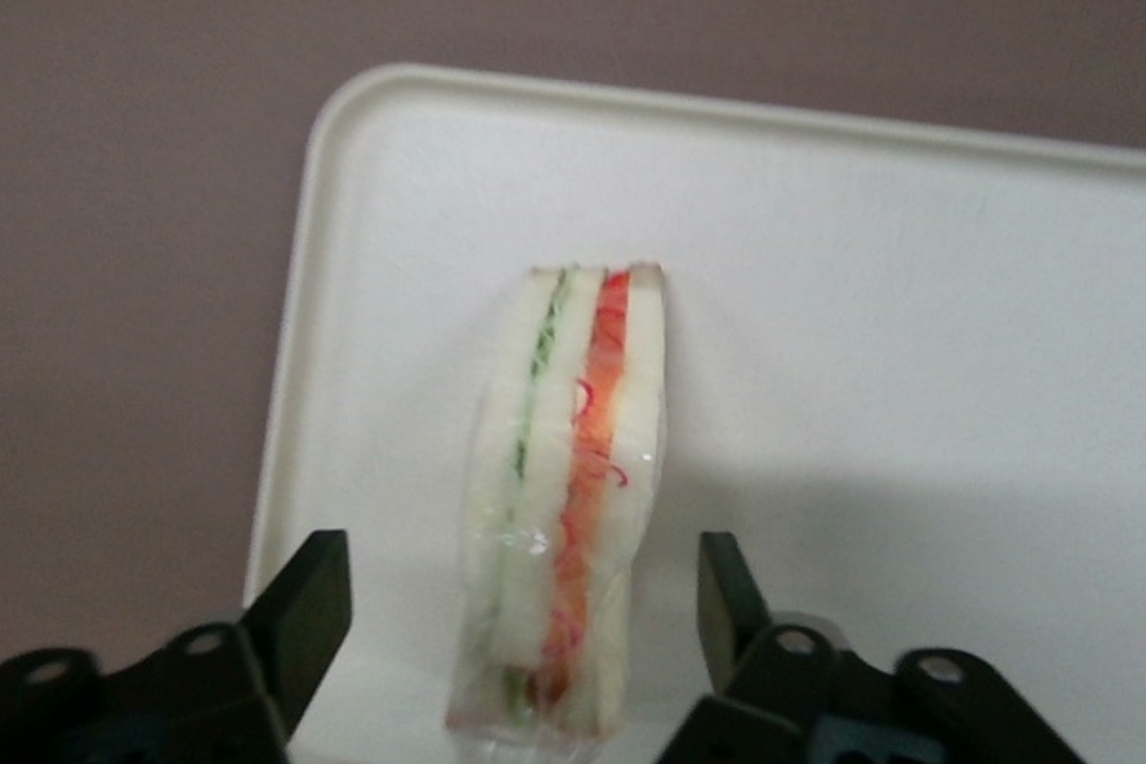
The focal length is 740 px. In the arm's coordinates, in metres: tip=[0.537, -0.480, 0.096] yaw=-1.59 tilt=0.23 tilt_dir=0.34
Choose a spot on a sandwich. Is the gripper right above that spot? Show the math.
Sandwich: at (561, 498)
Going straight down, the gripper lands at: (536, 539)
Error right in the picture ≈ 0.006 m
Error up in the picture ≈ 0.008 m
Picture right, in the arm's axes = (cos(yaw), sin(yaw)) = (cos(-1.59), sin(-1.59)) = (-0.019, -1.000)
Picture up, in the arm's axes = (-sin(yaw), cos(yaw)) = (1.000, -0.019)
Move = error right * picture right + error up * picture up = 0.006 * (-0.019, -1.000) + 0.008 * (1.000, -0.019) = (0.008, -0.006) m
Goal = tip + move = (0.537, -0.480) + (0.008, -0.006) = (0.545, -0.486) m
Length of the move = sqrt(0.008^2 + (-0.006)^2) = 0.010 m
Lined up (within 0.02 m)? 0.010 < 0.02, so yes
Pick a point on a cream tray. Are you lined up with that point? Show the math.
Cream tray: at (922, 346)
Going straight down, the gripper lands at: (536, 539)
Error right in the picture ≈ 0.120 m
Error up in the picture ≈ 0.044 m
Picture right, in the arm's axes = (cos(yaw), sin(yaw)) = (cos(-1.59), sin(-1.59)) = (-0.019, -1.000)
Picture up, in the arm's axes = (-sin(yaw), cos(yaw)) = (1.000, -0.019)
Move = error right * picture right + error up * picture up = 0.120 * (-0.019, -1.000) + 0.044 * (1.000, -0.019) = (0.042, -0.121) m
Goal = tip + move = (0.537, -0.480) + (0.042, -0.121) = (0.579, -0.601) m
Length of the move = sqrt(0.042^2 + (-0.121)^2) = 0.128 m
Lined up (within 0.02 m)? 0.128 >= 0.02, so no
